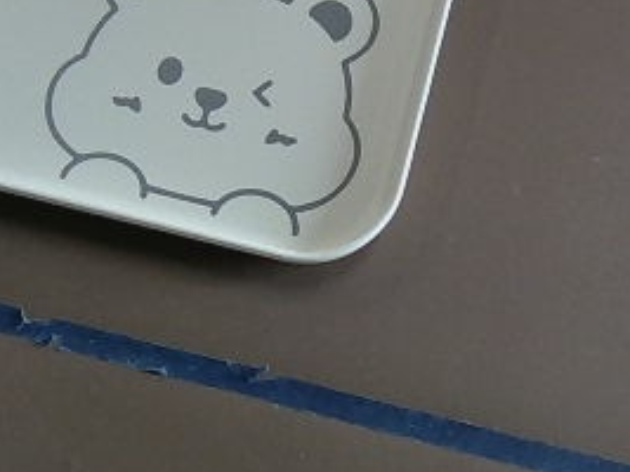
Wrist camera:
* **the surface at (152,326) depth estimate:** 37.3 cm.
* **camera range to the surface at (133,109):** 39.3 cm.
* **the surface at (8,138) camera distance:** 39.0 cm.
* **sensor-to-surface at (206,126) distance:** 39.1 cm.
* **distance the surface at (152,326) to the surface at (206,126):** 7.4 cm.
